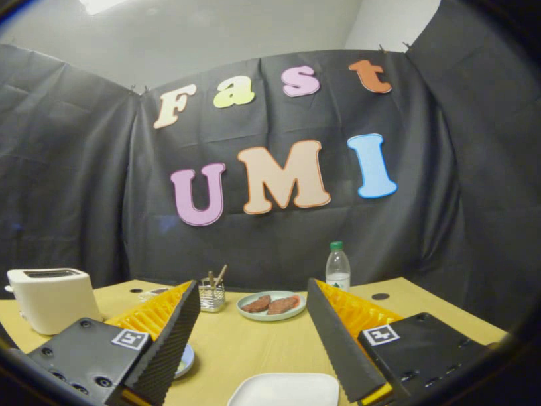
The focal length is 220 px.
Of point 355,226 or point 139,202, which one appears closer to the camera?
point 355,226

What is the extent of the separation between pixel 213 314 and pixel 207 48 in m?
1.756

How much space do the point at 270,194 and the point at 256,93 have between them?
25.88 inches

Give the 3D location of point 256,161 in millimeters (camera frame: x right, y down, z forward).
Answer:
(-62, -220, 988)

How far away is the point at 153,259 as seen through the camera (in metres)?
1.023

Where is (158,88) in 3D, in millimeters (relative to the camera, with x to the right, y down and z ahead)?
(-815, -976, 1242)

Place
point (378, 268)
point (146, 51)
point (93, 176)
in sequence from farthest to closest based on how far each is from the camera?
point (146, 51) > point (93, 176) > point (378, 268)

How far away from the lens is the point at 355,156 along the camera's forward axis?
89.6 centimetres

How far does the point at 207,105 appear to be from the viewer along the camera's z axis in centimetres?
111.2

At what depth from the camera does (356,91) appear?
3.052 ft

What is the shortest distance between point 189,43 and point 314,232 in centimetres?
164.0

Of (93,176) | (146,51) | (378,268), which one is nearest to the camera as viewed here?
(378,268)

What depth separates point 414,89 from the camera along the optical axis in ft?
2.664

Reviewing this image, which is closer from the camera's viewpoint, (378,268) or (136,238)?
(378,268)

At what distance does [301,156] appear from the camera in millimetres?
947

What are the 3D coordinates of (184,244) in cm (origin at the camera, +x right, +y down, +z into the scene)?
(-42.6, 24.0, 100.9)

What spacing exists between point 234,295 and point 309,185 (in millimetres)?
599

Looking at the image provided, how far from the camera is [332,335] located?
87 mm

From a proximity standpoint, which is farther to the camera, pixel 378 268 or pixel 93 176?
pixel 93 176

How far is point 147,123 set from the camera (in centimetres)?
118.5

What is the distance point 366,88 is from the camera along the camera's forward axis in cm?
91.9

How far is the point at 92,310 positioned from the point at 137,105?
153.2cm

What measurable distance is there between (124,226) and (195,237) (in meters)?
0.468
